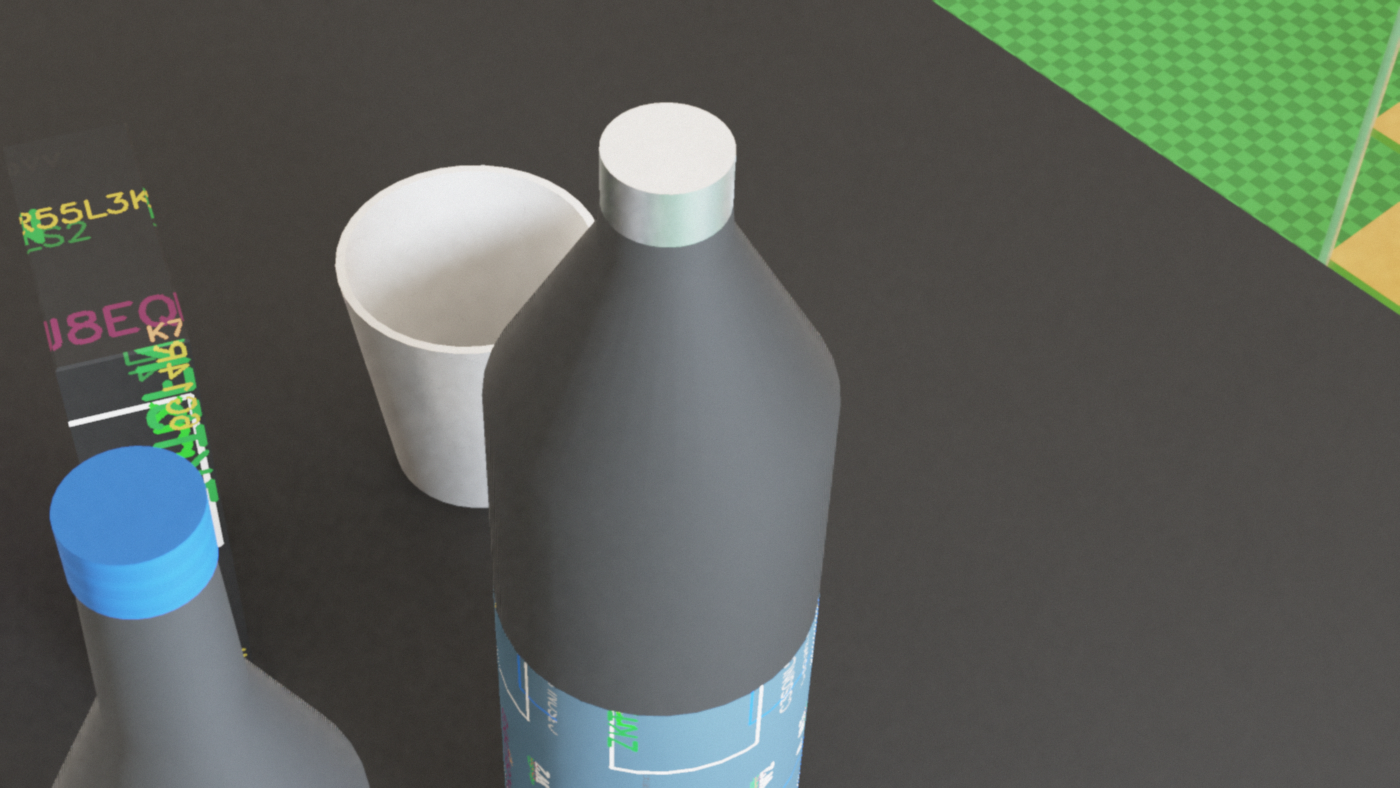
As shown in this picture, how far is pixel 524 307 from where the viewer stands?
0.56 metres

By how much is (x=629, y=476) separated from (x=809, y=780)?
261mm

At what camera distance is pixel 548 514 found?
543 millimetres

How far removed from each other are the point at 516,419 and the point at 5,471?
365 millimetres

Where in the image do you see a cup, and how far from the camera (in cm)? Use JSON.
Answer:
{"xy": [447, 292], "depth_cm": 84.3}

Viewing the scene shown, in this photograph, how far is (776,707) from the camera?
2.010 ft

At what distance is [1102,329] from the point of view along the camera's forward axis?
904 millimetres

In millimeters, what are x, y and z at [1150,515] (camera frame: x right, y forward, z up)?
(165, 841, -45)

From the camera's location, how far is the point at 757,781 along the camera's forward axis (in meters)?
0.63

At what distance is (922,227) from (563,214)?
0.19 metres

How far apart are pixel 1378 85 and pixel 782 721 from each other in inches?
48.85

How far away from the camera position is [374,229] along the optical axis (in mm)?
804

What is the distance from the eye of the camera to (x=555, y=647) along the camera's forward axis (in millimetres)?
581

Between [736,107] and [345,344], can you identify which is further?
[736,107]

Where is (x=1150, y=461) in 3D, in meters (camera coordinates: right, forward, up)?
(0.169, 0.858, -0.025)

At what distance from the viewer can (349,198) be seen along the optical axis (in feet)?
3.09

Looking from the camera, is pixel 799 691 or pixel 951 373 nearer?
pixel 799 691

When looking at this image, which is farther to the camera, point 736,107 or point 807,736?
point 736,107
